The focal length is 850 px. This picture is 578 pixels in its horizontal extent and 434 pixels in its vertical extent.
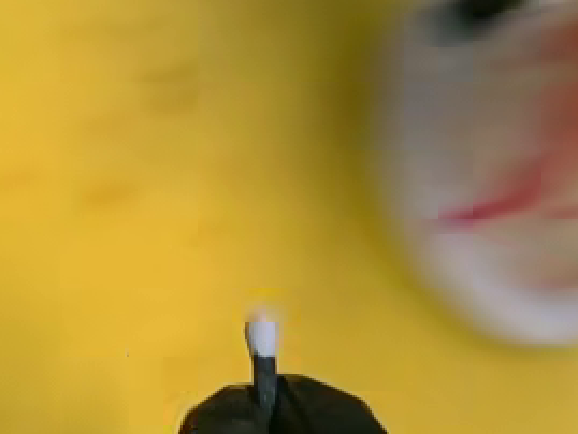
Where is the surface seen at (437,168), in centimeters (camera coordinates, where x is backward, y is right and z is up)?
(-24.3, 4.1, 1.3)

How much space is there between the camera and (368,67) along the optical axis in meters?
0.247

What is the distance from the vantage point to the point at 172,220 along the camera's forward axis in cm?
20.4

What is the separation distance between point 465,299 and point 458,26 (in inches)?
3.06

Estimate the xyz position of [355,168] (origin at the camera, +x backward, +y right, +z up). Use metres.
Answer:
(-0.238, 0.018, 0.013)

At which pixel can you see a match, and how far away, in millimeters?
(265, 340), 103 millimeters

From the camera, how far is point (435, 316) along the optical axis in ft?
0.803

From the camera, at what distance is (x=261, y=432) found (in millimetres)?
79

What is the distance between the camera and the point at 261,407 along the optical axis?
0.088 meters

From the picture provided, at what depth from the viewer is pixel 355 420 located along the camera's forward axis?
8.1cm

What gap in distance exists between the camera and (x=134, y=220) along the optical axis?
0.653ft

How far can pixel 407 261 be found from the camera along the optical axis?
24.3 cm
